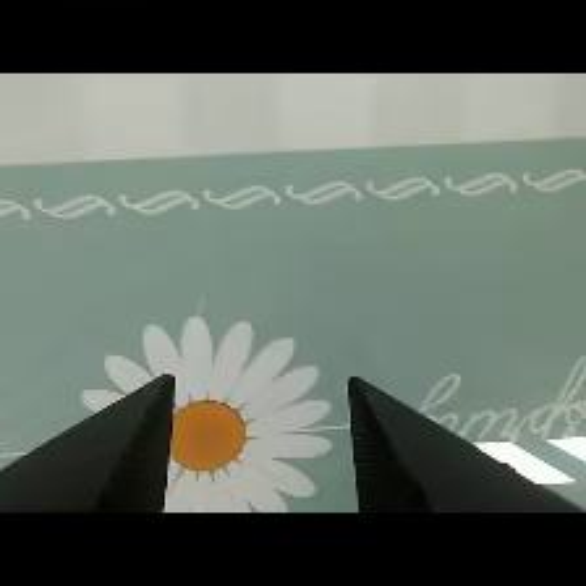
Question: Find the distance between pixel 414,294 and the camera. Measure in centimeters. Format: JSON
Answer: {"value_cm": 28.8}

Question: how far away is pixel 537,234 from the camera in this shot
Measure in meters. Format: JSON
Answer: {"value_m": 0.285}

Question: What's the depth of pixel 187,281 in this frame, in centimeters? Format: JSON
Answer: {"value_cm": 27.5}

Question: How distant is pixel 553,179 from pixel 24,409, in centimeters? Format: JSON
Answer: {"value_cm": 25.8}

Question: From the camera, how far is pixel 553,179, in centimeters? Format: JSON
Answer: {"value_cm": 27.9}

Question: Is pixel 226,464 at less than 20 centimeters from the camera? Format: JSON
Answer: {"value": false}

